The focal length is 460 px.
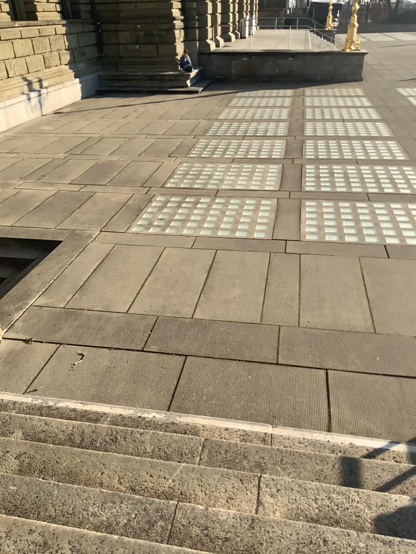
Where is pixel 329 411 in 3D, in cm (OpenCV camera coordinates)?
(98, 113, 368)

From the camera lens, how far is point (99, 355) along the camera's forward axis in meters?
4.39

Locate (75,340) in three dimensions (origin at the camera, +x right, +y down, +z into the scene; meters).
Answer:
(-1.32, 0.69, 4.61)

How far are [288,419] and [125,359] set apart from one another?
1616mm

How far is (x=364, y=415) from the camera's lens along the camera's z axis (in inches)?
143

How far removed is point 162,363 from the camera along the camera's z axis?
4.26 meters

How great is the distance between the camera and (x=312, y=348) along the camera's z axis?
443 centimetres

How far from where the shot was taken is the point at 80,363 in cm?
427

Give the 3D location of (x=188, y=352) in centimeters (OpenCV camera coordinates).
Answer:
(-18, 79, 439)

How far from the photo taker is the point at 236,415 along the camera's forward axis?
367 cm

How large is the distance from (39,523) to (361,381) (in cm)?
280

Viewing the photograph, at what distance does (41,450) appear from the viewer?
2916mm

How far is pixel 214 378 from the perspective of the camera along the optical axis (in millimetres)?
4062

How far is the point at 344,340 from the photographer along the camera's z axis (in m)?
4.54
